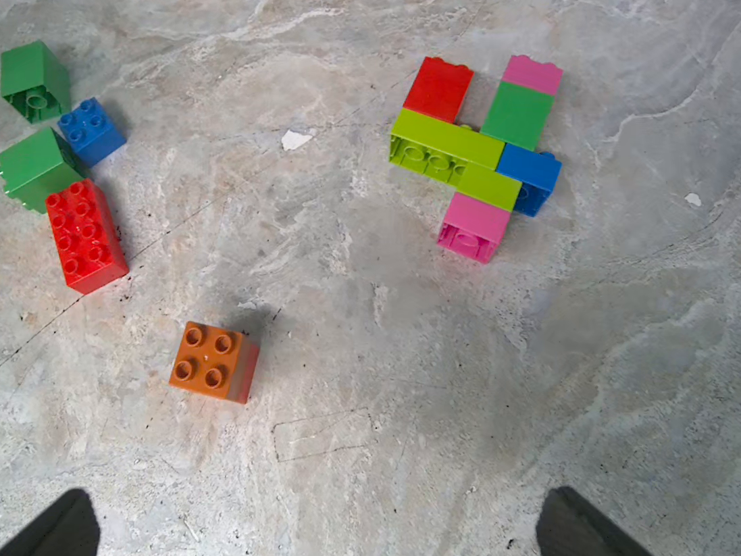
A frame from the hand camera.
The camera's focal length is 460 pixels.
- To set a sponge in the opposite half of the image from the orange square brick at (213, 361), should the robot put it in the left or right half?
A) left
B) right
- B
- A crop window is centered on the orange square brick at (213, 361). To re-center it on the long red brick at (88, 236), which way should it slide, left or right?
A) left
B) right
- A
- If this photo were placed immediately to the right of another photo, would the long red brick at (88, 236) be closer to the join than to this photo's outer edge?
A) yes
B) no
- A
